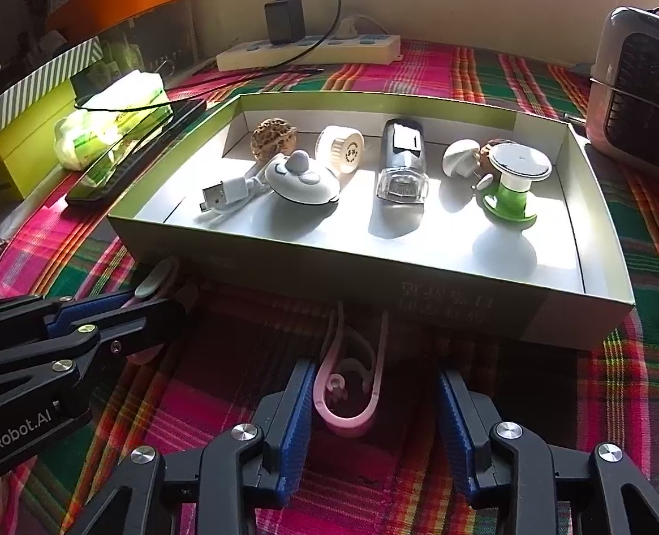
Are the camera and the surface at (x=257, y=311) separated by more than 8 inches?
Nope.

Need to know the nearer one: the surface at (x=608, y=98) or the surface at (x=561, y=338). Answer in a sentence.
Between the surface at (x=561, y=338) and the surface at (x=608, y=98), the nearer to the camera turns out to be the surface at (x=561, y=338).

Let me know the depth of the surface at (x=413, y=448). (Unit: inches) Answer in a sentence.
Looking through the camera, the surface at (x=413, y=448) is about 4.2 inches away.

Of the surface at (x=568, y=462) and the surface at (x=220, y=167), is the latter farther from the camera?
Yep.

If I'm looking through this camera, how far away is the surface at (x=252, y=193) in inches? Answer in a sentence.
The range from the camera to the surface at (x=252, y=193) is 8.0 inches.

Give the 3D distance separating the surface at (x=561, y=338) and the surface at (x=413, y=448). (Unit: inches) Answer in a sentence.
Measured in 3D, the distance from the surface at (x=561, y=338) to the surface at (x=413, y=448) is 2.8 inches.

